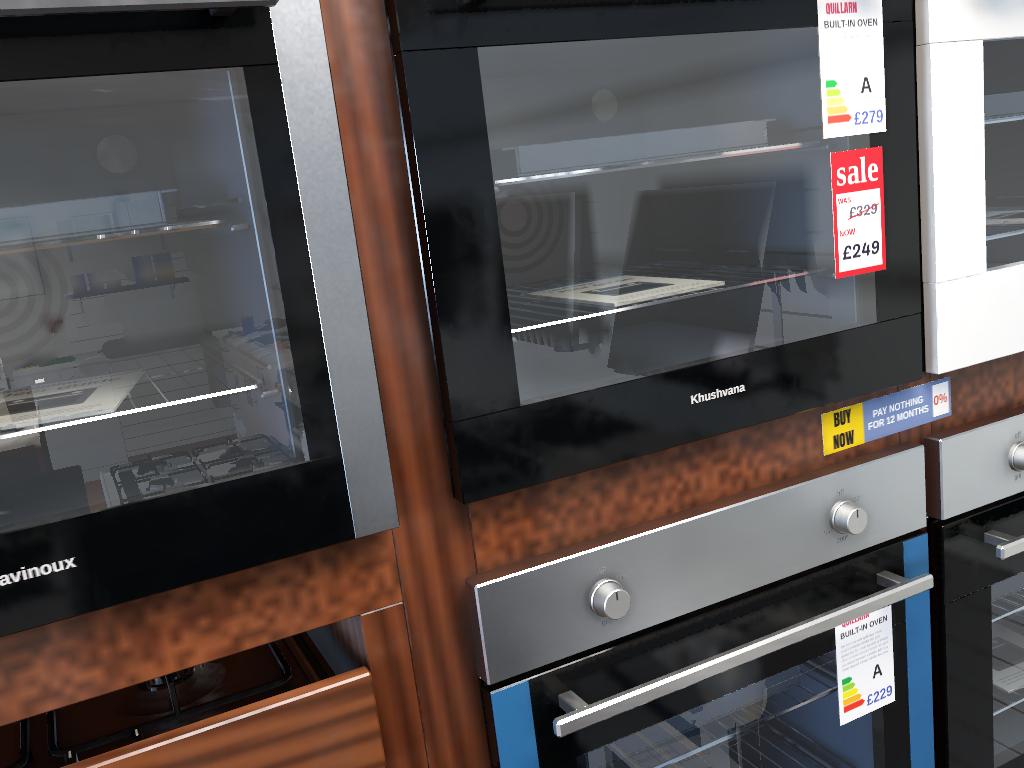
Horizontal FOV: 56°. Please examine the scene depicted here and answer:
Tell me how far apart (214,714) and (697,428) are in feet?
1.831

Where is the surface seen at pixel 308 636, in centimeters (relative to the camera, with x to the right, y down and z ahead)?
(-23.4, 29.0, 110.8)

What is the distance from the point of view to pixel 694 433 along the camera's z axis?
0.997m

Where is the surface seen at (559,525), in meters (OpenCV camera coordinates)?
(0.048, 0.142, 0.970)

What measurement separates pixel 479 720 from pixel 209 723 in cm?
26.8

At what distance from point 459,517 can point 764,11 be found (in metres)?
0.585

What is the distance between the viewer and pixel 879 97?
1044 millimetres

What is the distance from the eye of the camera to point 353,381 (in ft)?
2.711

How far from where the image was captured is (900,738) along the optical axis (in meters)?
1.207

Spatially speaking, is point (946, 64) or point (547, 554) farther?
point (946, 64)

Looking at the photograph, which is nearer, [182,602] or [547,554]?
[182,602]

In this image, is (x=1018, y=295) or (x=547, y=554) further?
(x=1018, y=295)

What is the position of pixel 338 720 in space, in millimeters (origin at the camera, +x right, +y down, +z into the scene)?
(-156, 303, 867)

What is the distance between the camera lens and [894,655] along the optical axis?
1180mm

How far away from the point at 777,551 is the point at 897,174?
44.0cm

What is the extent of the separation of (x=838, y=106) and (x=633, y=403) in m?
0.391

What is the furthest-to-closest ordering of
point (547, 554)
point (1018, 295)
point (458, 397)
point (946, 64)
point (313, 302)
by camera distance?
point (1018, 295), point (946, 64), point (547, 554), point (458, 397), point (313, 302)

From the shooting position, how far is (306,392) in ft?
2.658

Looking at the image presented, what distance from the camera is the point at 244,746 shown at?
2.728 ft

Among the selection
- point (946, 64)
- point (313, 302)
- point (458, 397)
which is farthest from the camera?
point (946, 64)

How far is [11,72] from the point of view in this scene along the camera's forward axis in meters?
0.684

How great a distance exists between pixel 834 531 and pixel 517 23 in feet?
2.168

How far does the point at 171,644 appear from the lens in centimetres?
81.5
